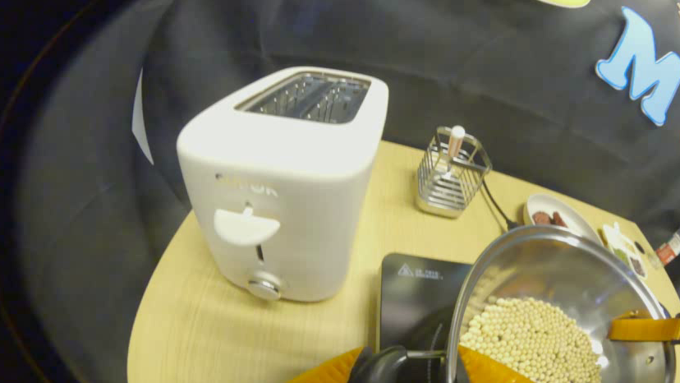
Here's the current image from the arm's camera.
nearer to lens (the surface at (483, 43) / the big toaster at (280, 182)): big toaster at (280, 182)
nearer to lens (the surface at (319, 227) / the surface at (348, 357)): surface at (348, 357)
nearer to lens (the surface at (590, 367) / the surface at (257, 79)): surface at (590, 367)
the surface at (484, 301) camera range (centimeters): 17.3
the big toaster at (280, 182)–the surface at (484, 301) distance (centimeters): 18.6
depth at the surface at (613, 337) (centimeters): 11.1
